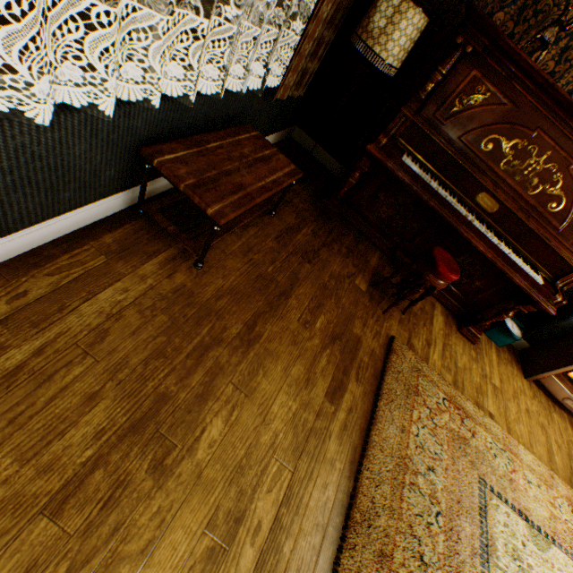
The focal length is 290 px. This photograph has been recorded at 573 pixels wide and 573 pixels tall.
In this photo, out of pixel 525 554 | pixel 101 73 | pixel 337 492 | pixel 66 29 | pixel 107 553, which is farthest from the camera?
pixel 66 29

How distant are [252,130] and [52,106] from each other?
5.16 ft

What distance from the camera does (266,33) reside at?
27.1ft

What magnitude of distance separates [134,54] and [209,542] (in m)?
2.46

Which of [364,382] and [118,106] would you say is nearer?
[118,106]

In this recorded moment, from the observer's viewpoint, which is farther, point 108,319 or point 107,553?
point 108,319

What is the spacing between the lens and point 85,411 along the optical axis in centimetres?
137

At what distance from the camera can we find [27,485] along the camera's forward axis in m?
1.15

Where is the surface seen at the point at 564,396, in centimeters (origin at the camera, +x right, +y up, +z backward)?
(354, -140, -364)

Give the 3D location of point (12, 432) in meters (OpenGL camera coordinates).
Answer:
(-1.16, -0.62, -1.21)

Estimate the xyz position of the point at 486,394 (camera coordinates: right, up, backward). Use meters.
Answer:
(2.19, -1.18, -3.14)

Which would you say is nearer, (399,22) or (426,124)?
(399,22)

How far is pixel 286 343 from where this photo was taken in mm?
2166

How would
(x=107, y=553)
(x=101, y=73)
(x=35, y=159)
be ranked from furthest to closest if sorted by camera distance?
(x=101, y=73) > (x=35, y=159) > (x=107, y=553)

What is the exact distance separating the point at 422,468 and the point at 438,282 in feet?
4.96

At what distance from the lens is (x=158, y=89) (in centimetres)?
171

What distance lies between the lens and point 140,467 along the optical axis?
1357mm

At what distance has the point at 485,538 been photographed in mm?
2074

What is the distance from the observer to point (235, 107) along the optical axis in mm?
2379

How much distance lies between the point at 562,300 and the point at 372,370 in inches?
82.5

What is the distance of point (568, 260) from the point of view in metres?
2.78

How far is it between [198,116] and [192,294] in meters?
1.27

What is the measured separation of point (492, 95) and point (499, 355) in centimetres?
304
